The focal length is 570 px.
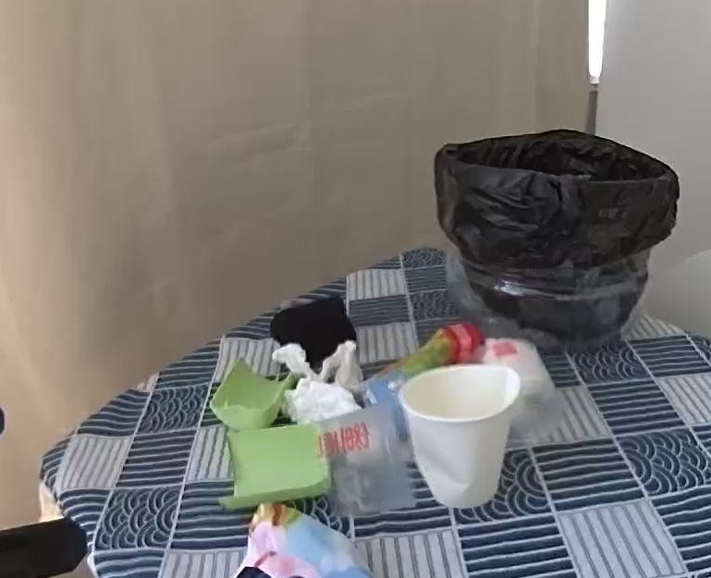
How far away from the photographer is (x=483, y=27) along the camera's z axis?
1097mm

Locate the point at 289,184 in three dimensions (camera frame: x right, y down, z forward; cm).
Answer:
(-11.0, -16.9, 90.8)

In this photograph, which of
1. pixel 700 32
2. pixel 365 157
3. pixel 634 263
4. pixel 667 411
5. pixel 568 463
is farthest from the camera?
pixel 700 32

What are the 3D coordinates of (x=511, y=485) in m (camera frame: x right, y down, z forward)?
(0.115, 0.147, 0.396)

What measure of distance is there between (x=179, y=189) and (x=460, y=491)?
587mm

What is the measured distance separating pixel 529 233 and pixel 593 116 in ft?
4.17

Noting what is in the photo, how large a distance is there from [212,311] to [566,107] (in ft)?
3.51

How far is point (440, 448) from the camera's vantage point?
36.1cm

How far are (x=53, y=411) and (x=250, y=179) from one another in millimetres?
433

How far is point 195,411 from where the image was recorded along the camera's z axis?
54.7cm

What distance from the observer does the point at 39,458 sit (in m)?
0.69

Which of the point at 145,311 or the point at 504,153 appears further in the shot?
the point at 145,311

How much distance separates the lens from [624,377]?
497 millimetres

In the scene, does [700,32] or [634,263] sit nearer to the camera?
[634,263]

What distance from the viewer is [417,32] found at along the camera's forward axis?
38.96 inches

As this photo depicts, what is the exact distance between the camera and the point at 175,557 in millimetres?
380

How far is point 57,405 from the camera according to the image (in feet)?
2.30

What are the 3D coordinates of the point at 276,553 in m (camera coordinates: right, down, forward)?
(-0.055, 0.159, 0.325)

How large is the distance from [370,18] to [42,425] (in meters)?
0.80

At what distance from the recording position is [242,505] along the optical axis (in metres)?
0.40

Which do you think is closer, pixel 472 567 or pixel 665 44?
pixel 472 567

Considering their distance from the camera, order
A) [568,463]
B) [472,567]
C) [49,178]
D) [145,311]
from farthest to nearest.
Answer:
1. [145,311]
2. [49,178]
3. [568,463]
4. [472,567]

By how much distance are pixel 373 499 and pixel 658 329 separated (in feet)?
1.31
